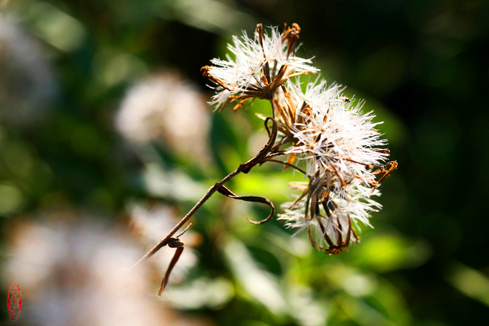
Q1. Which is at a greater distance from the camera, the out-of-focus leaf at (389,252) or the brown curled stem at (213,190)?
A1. the out-of-focus leaf

